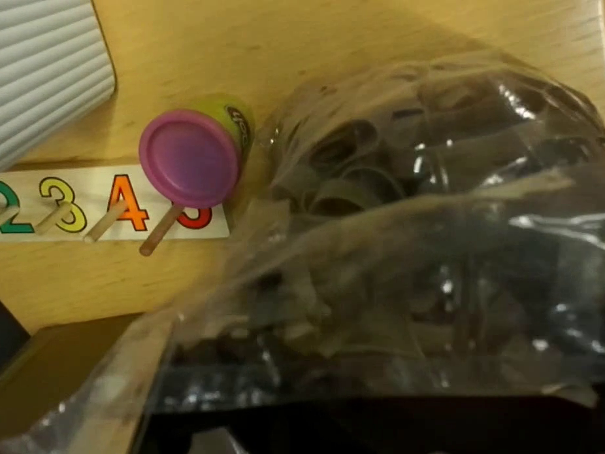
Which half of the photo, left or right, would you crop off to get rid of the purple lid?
left
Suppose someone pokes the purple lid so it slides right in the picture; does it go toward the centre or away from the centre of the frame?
toward the centre
